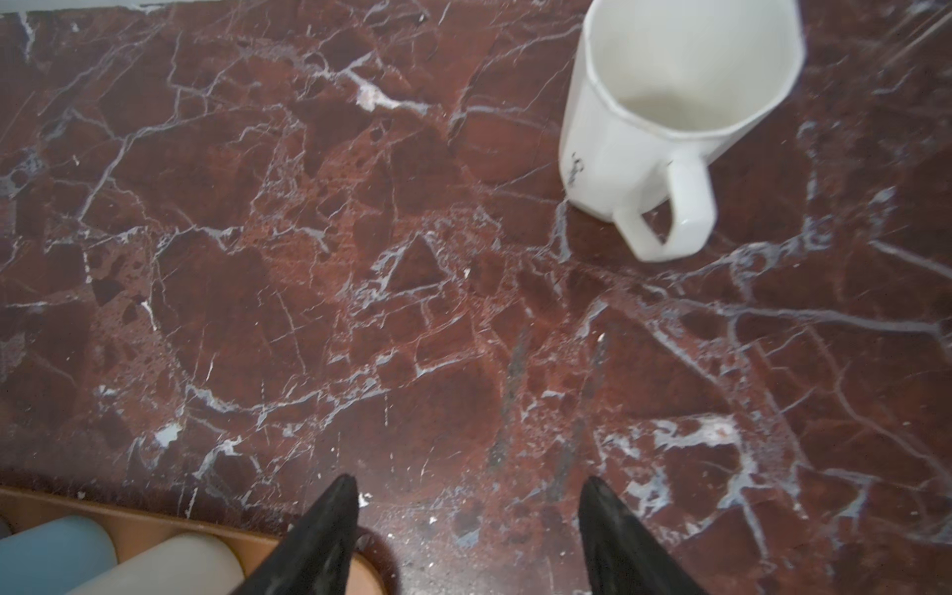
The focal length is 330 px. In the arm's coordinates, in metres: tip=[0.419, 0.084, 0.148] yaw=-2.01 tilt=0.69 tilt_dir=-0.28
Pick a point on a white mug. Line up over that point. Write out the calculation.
White mug: at (685, 69)
Spot straight below the gripper: (487, 425)
Error right in the picture ≈ 0.117 m
Error up in the picture ≈ 0.183 m
Picture right, in the arm's axes = (cos(yaw), sin(yaw)) = (cos(-2.01), sin(-2.01)) = (-0.425, -0.905)
Picture up, in the arm's axes = (-sin(yaw), cos(yaw)) = (0.905, -0.425)
Move = error right · picture right + error up · picture up = 0.117 · (-0.425, -0.905) + 0.183 · (0.905, -0.425) = (0.116, -0.184) m
Goal = tip + move = (0.419, 0.084) + (0.116, -0.184) = (0.535, -0.100) m
Length of the move = √(0.116² + (-0.184)²) = 0.218 m
Lined up to begin with (within 0.02 m)? 0.218 ≥ 0.02, so no
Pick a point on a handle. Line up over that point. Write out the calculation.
Handle: at (685, 170)
Spot straight below the gripper: (487, 425)
Error right in the picture ≈ 0.090 m
Error up in the picture ≈ 0.106 m
Picture right, in the arm's axes = (cos(yaw), sin(yaw)) = (cos(-2.01), sin(-2.01)) = (-0.425, -0.905)
Picture up, in the arm's axes = (-sin(yaw), cos(yaw)) = (0.905, -0.425)
Move = error right · picture right + error up · picture up = 0.090 · (-0.425, -0.905) + 0.106 · (0.905, -0.425) = (0.058, -0.127) m
Goal = tip + move = (0.419, 0.084) + (0.058, -0.127) = (0.477, -0.043) m
Length of the move = √(0.058² + (-0.127)²) = 0.140 m
Lined up to begin with (within 0.02 m)? 0.140 ≥ 0.02, so no
